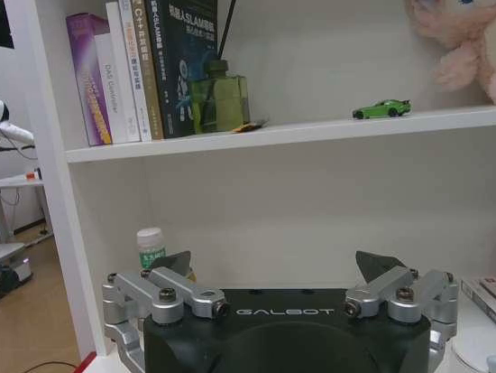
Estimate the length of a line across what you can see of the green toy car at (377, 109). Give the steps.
True span ≈ 8.0 cm
Opposite edges: (352, 111), (410, 107)
Span in the image = sqrt((410 - 352)^2 + (111 - 107)^2) = 58 px
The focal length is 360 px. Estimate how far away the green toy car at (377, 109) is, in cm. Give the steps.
Depth = focal length * true span / span in the image = 360 * 8.0 / 58 = 49.7 cm
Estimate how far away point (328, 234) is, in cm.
73.0
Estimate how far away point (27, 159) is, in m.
4.06
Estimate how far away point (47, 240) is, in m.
3.65
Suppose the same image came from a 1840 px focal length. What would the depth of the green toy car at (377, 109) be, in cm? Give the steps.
Depth = focal length * true span / span in the image = 1840 * 8.0 / 58 = 253.8 cm
